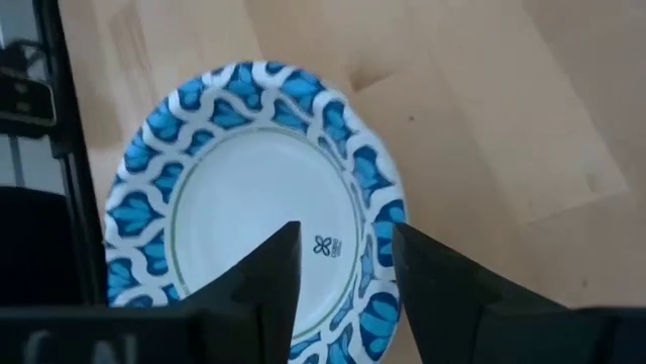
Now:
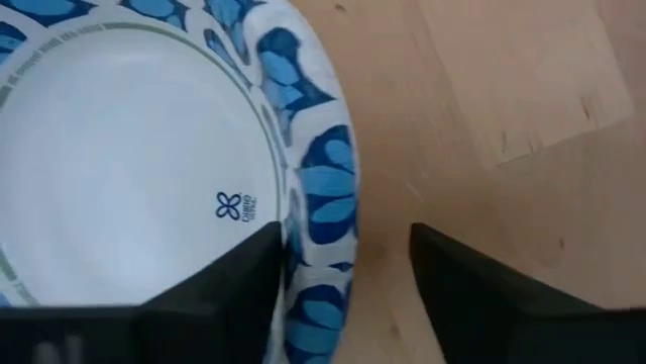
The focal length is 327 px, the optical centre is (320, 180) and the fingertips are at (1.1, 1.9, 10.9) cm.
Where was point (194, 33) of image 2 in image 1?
[311, 138]
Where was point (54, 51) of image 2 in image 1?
[227, 141]
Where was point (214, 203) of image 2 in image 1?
[313, 243]
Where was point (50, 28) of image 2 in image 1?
[228, 131]
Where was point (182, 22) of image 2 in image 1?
[304, 131]
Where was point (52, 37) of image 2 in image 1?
[228, 135]
